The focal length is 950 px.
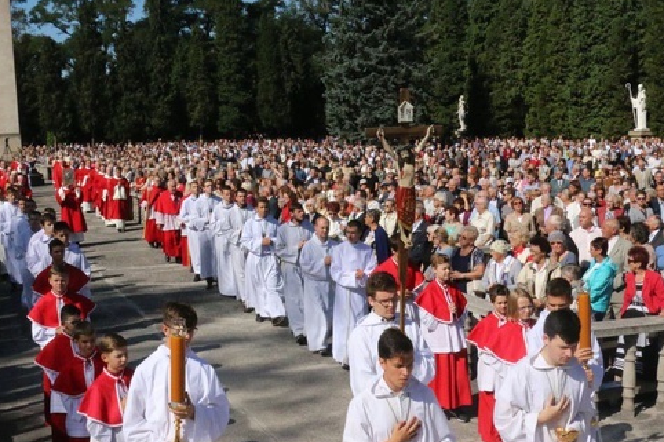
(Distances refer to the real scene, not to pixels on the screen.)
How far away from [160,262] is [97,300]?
450 cm

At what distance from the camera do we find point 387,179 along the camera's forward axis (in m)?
24.2

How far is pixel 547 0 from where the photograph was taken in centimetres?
5558

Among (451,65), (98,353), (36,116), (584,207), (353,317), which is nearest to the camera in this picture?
(98,353)

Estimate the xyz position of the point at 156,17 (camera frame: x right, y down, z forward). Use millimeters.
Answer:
(-14187, -16446, 77126)

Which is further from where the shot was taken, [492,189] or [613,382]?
[492,189]

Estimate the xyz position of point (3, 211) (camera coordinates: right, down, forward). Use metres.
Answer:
(-6.26, -0.18, 18.02)

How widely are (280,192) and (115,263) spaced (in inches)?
196

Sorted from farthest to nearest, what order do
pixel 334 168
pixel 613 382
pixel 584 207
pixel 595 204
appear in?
pixel 334 168 > pixel 595 204 > pixel 584 207 > pixel 613 382

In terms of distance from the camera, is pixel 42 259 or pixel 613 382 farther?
pixel 42 259

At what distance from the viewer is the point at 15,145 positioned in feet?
199

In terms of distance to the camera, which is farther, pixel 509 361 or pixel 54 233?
pixel 54 233

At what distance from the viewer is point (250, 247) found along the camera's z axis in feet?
46.9

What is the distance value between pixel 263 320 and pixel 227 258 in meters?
2.05

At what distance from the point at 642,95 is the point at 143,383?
44.4 m

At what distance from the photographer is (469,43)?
5978 centimetres

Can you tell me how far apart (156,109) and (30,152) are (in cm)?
1274

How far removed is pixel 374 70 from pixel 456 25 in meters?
12.4

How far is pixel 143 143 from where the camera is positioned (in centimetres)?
6497

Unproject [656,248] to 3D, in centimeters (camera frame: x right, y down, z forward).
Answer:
(408, 35, 1209)

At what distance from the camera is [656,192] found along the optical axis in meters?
17.4

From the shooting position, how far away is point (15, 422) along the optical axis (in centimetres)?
937

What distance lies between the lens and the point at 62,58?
70.9 metres
